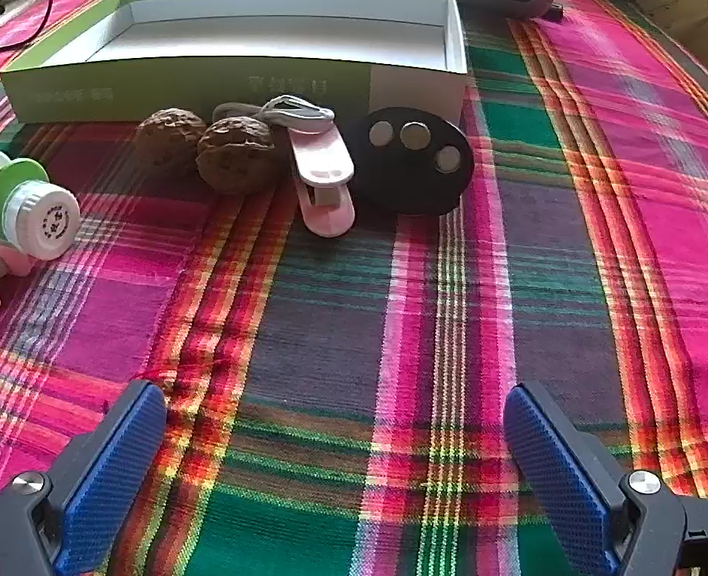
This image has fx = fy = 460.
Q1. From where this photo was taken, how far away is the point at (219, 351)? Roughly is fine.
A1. 13 cm

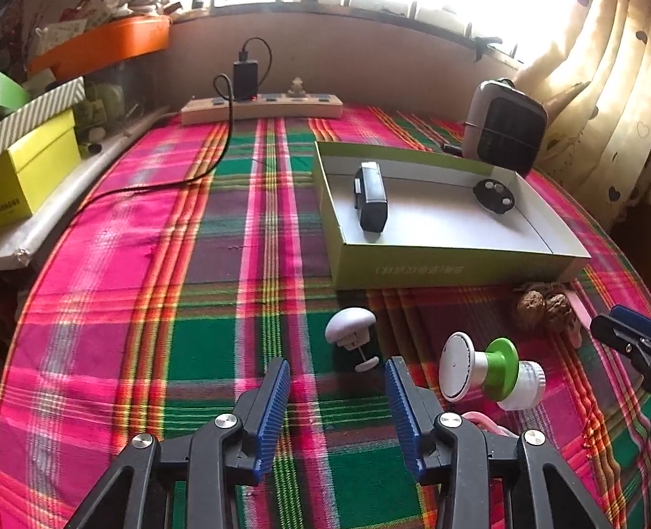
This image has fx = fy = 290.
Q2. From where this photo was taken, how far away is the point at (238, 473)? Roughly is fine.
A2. 6 cm

